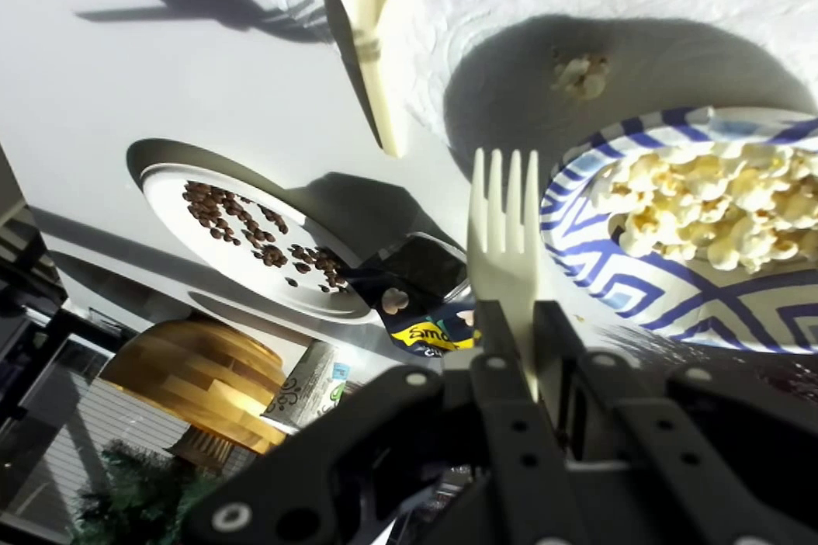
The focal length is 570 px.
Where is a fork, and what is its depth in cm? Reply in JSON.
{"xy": [502, 237], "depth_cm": 18.9}
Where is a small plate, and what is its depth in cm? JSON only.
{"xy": [337, 307], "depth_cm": 53.4}
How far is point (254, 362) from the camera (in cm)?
84.6
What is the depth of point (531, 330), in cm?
17.2
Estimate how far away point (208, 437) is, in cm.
142.6
